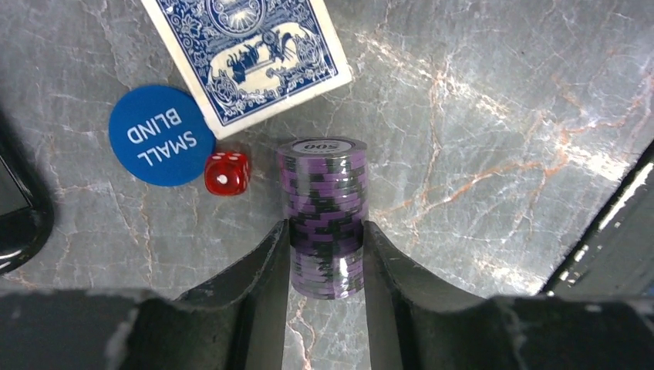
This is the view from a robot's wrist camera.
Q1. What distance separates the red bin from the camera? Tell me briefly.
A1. I can't tell, because I don't see any red bin.

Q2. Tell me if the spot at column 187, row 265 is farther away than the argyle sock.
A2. I don't see any argyle sock in this image.

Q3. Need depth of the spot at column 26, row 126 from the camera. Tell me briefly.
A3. I'd estimate 156 mm.

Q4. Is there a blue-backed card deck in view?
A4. Yes.

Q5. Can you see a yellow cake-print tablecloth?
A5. No.

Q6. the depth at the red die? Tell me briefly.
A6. Around 152 mm.

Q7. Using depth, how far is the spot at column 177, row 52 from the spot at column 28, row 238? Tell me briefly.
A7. About 114 mm apart.

